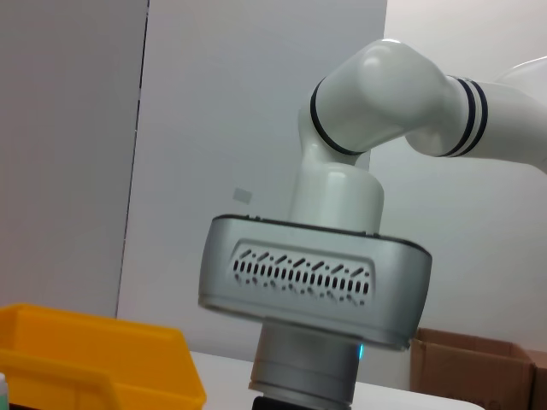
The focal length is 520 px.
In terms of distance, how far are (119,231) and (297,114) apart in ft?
1.164

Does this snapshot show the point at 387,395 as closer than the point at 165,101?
Yes

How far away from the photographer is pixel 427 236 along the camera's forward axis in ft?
8.228

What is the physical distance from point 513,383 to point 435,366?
316 mm

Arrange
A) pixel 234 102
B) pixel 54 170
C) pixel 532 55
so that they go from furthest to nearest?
pixel 532 55, pixel 234 102, pixel 54 170

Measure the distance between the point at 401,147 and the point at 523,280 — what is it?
2.757ft

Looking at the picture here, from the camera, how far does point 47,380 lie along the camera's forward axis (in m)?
0.394

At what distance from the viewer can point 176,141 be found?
0.887 metres

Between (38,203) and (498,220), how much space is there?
225.6 centimetres

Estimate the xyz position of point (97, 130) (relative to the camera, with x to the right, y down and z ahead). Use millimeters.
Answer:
(-253, -115, 777)

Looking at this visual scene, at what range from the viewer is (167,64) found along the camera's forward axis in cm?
89.0

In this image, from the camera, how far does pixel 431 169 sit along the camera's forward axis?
8.168 feet

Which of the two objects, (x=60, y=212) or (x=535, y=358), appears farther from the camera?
(x=535, y=358)

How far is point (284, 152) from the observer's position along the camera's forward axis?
85.5 centimetres

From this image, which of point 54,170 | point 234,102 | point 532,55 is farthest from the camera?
point 532,55

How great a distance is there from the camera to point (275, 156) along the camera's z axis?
858mm

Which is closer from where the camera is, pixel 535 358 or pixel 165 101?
pixel 165 101

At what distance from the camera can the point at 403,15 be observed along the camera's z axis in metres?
2.280

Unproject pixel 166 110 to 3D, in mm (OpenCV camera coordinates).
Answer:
(-173, -166, 891)

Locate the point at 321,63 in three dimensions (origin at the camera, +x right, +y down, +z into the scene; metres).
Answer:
(0.087, -0.234, 0.847)

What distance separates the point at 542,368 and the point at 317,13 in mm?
2047

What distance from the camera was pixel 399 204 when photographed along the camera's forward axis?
2.518m

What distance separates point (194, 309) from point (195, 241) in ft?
0.377
